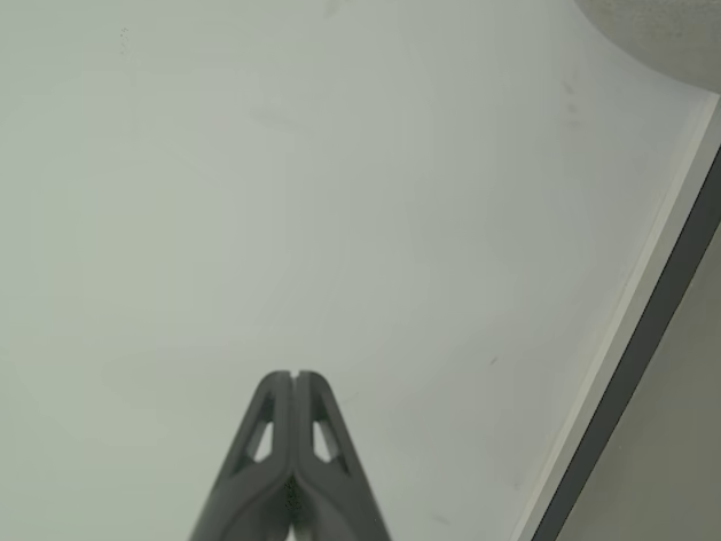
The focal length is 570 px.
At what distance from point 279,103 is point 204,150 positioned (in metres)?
0.081

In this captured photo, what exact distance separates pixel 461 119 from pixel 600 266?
0.788ft

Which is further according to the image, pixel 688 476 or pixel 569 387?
pixel 569 387

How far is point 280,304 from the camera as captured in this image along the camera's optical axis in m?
0.613

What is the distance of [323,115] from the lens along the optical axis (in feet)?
1.766

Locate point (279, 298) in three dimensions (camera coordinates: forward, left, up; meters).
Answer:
(0.608, 0.089, -0.030)

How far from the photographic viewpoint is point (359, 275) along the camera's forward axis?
0.614 metres

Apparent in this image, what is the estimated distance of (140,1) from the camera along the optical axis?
476 mm

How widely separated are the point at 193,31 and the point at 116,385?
387 mm

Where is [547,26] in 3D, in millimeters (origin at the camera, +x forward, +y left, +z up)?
(541, -162, 212)

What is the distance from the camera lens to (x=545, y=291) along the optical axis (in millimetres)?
660

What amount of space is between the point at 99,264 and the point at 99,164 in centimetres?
10.3

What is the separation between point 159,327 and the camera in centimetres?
60.0

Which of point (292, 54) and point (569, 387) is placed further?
point (569, 387)

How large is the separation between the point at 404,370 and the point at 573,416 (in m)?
0.247

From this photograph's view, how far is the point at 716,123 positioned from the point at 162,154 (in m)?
0.535

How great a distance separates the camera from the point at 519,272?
64.3 cm

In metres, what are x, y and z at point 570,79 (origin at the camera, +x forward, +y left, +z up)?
(0.565, -0.191, 0.174)

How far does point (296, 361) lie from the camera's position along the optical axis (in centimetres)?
64.6

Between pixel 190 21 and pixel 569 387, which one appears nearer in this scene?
pixel 190 21

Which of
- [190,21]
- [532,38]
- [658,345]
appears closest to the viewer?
[190,21]

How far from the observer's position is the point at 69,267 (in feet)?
1.824

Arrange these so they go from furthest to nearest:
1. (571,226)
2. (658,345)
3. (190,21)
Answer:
(658,345), (571,226), (190,21)
